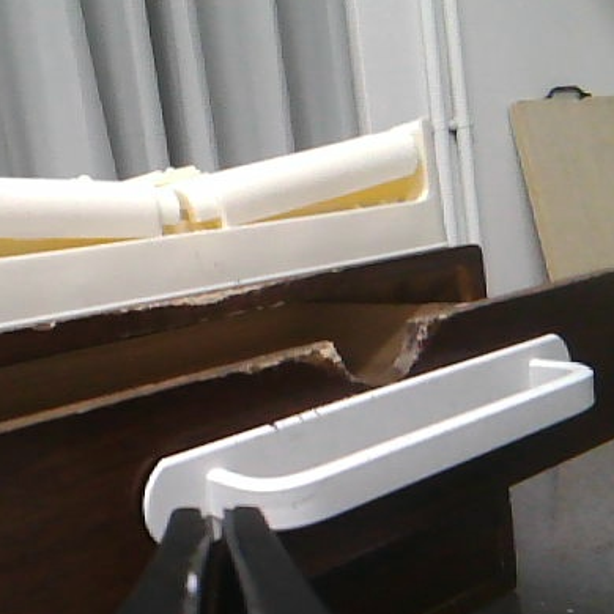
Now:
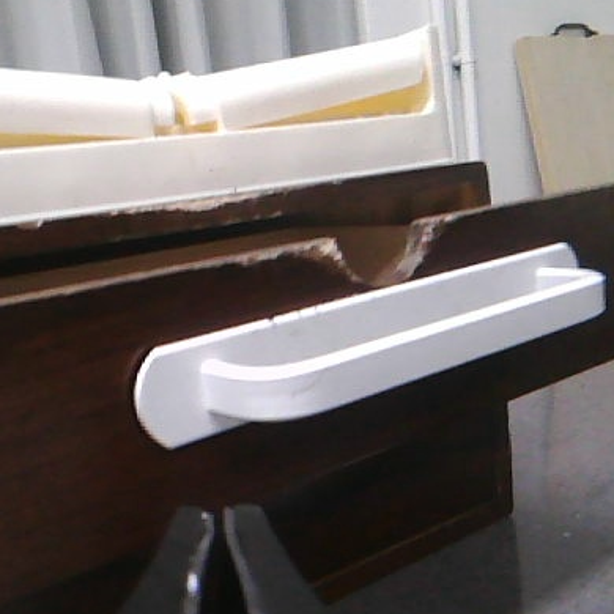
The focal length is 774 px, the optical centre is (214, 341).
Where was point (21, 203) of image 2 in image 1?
[35, 305]
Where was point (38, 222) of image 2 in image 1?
[52, 323]
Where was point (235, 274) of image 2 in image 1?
[239, 382]
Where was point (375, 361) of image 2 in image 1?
[374, 468]
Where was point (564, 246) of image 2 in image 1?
[556, 337]
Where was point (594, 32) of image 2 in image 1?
[587, 94]
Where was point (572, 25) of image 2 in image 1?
[565, 88]
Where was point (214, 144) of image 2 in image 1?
[218, 239]
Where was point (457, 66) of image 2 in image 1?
[453, 131]
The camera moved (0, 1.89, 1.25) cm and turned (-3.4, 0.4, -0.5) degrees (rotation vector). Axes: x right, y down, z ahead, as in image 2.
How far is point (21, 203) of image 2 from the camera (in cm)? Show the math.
In image 1: (35, 305)
Lens distortion: small
Corrected for the turn = (35, 305) rotated by (3.4, -0.4, 0.5) degrees = (29, 257)
Shift in y = 257 - 203 = 54 px
Pixels from centre = 257 - 341 = -84 px
Depth = (focal length * move down - pixels from centre * move ahead) / shift = (774 * 1.89 - (-84) * 1.25) / 54 = (1462.86 - (-105)) / 54 = 1567.86 / 54 = 29.0 cm
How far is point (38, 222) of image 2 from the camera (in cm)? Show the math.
In image 1: (52, 323)
Lens distortion: small
Corrected for the turn = (52, 323) rotated by (3.4, -0.4, 0.5) degrees = (46, 275)
Shift in y = 275 - 222 = 53 px
Pixels from centre = 275 - 341 = -66 px
Depth = (focal length * move down - pixels from centre * move ahead) / shift = (774 * 1.89 - (-66) * 1.25) / 53 = (1462.86 - (-82.5)) / 53 = 1545.36 / 53 = 29.2 cm
